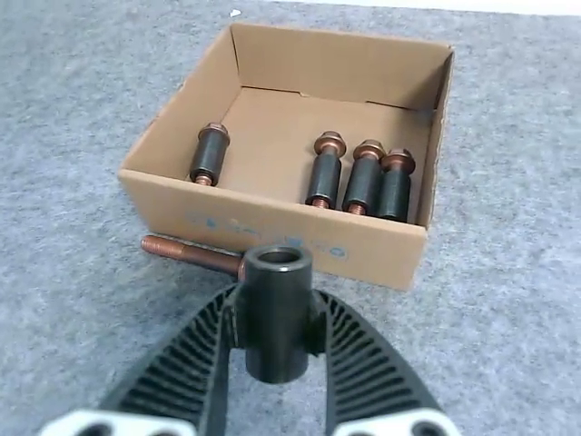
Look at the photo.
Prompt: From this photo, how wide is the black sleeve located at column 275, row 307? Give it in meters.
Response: 0.023m

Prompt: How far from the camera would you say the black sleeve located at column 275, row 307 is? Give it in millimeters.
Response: 102mm

